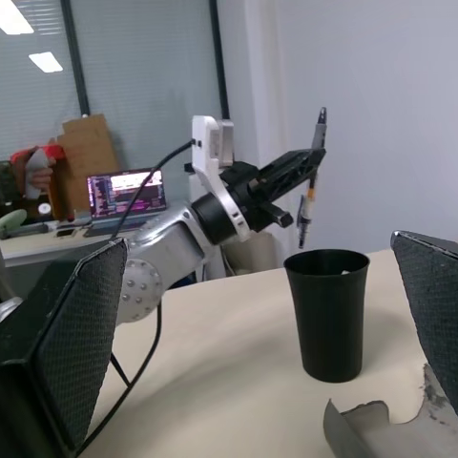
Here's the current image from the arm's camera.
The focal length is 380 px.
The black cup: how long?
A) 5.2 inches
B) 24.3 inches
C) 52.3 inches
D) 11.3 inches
A) 5.2 inches

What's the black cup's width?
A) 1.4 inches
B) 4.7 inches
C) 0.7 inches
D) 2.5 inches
D) 2.5 inches

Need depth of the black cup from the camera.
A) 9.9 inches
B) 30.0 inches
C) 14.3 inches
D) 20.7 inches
C) 14.3 inches

